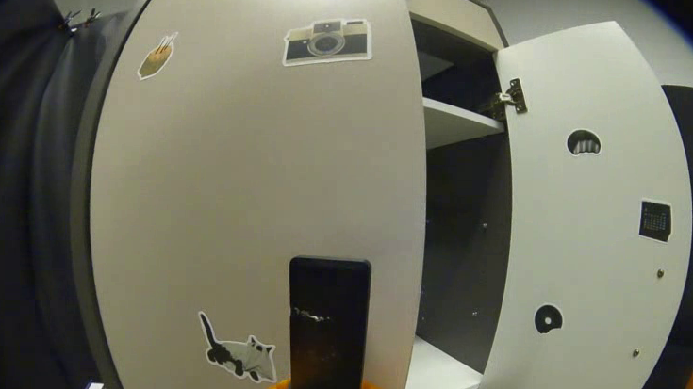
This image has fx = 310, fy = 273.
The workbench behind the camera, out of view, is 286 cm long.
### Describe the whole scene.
A pale cabinet with several stickers on it is seen through a wide-angle camera. One door on the right is open, showing a white shelf and a dark interior. A dark, flat rectangular object is at the bottom of the view, and dark fabric hangs on the left.

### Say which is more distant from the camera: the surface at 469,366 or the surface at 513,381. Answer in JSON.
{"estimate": "surface at 469,366"}

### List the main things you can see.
Cabinet, open door, shelf, hinge, stickers, dark fabric, dark rectangular object

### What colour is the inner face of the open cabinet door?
The inner face of the open door is white.

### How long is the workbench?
The workbench is 286 cm long.

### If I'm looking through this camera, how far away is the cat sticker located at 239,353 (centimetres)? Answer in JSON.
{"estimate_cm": 14}

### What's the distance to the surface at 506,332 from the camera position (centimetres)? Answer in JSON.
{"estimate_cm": 35}

